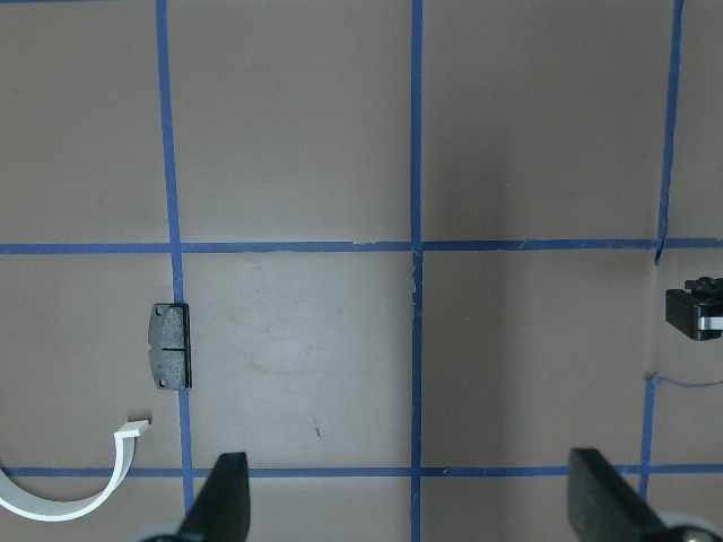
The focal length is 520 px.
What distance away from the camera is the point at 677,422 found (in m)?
0.545

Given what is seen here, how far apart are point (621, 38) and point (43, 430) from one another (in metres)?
0.700

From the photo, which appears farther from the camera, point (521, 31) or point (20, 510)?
point (20, 510)

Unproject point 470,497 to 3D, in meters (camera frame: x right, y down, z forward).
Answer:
(0.113, 0.238, 0.556)

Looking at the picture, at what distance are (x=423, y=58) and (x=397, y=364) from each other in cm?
30.1

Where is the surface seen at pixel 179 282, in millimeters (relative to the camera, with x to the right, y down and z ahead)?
(-187, 10, 527)

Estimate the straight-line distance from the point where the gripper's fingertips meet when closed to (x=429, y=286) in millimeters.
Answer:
373

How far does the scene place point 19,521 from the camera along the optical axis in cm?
56.2

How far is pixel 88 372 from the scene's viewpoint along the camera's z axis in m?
0.540

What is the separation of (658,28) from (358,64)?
0.933 ft

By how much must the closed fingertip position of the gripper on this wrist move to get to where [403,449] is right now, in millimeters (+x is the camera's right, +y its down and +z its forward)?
(29, 128, 389)

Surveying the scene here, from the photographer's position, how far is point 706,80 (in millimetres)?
498

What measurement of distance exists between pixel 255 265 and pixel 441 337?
0.201m

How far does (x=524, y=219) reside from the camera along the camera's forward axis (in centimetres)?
51.7

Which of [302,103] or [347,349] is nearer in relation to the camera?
[302,103]

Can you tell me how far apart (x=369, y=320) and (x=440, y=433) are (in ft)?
0.462

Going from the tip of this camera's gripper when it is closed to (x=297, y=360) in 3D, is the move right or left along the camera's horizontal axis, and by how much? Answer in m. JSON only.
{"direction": "left", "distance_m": 0.081}

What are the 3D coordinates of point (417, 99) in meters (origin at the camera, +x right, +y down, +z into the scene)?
(0.051, -0.166, 0.502)

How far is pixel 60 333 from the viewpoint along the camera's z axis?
0.535 m

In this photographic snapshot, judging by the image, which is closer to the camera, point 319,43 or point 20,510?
point 319,43

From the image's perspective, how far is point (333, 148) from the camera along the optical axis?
20.03 inches

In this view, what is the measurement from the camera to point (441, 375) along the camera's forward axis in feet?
1.768

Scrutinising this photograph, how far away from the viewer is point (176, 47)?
0.497 m

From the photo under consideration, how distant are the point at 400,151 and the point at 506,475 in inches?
13.96

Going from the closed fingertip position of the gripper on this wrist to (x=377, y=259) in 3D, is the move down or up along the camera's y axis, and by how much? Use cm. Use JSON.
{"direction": "up", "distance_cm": 7.2}
